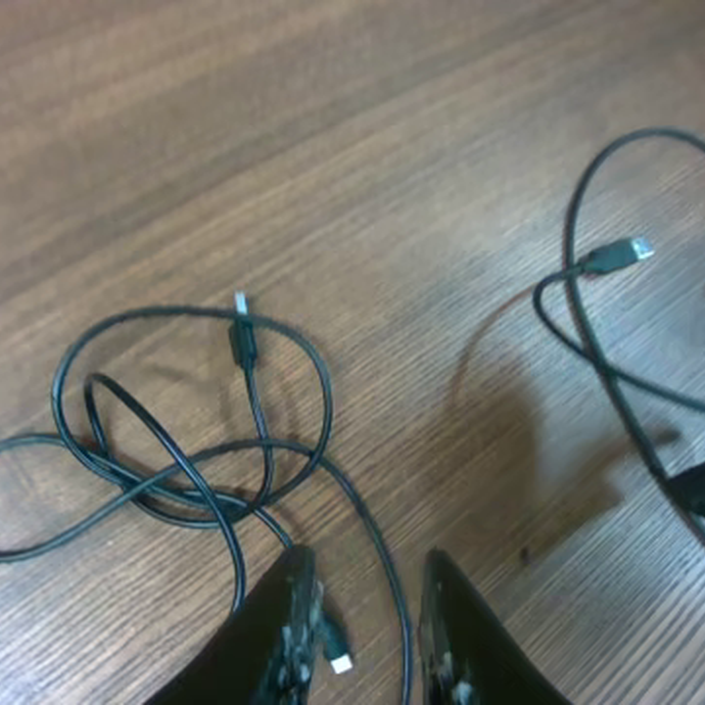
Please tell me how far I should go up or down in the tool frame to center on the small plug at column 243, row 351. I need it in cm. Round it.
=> Down: 4 centimetres.
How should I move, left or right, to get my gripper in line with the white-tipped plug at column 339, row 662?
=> Left.
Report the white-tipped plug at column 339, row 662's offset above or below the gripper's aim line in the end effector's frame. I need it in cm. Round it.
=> Down: 15 centimetres.
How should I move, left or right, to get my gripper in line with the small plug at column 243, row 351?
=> Left.
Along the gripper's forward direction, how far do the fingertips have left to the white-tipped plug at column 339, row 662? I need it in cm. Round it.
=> 10 centimetres.
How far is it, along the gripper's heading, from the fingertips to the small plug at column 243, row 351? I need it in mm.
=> 166 millimetres.
